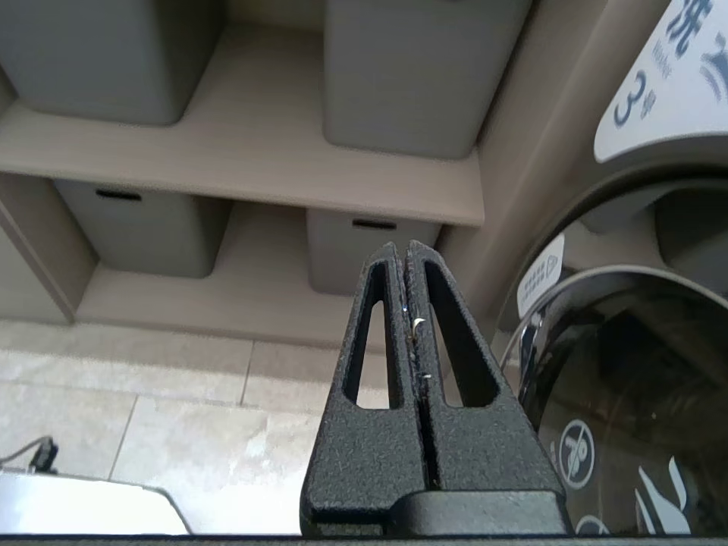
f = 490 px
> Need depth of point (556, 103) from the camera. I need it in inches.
19.6 in or so.
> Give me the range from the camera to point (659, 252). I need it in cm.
Approximately 33.6 cm.
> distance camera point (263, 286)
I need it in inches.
Depth: 42.1 in.
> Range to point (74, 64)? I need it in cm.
Point (74, 64) sits about 64.7 cm away.
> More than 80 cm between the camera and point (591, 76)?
no
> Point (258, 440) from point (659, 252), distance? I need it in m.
It's about 0.779 m.
